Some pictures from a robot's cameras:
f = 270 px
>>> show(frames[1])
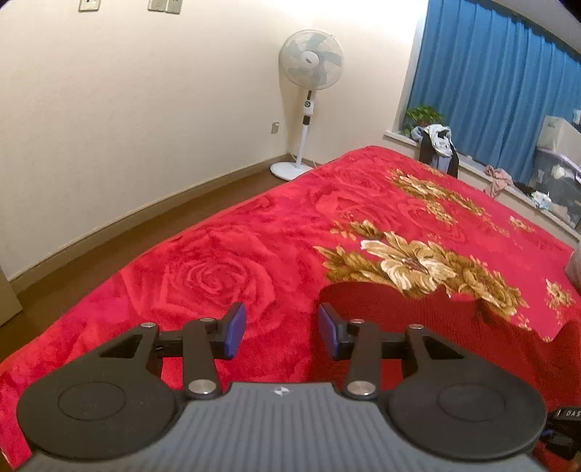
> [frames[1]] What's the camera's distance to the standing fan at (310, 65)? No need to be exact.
Roughly 5 feet from the viewpoint.
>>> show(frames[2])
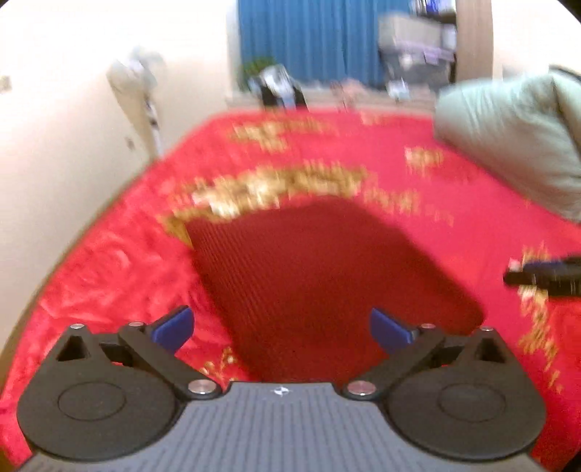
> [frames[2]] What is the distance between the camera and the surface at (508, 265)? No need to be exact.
I'd say 1 foot.
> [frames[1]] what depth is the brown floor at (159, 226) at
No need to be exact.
Somewhere near 4 feet.
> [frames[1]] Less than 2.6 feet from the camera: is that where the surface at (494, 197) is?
No.
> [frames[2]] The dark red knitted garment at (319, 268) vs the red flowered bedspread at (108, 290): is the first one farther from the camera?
No.
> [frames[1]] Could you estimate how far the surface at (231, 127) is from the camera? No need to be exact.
Depth: 5 feet.
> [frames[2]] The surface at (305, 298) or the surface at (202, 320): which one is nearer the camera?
It looks like the surface at (305, 298) is nearer.
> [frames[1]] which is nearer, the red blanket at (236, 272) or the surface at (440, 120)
The red blanket at (236, 272) is closer to the camera.
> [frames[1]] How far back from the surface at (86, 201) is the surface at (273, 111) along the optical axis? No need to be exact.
The surface at (273, 111) sits 3 feet further back.
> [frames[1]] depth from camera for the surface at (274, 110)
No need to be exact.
Estimated at 6 feet.
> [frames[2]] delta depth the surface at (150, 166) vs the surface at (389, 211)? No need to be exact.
My estimate is 5 feet.
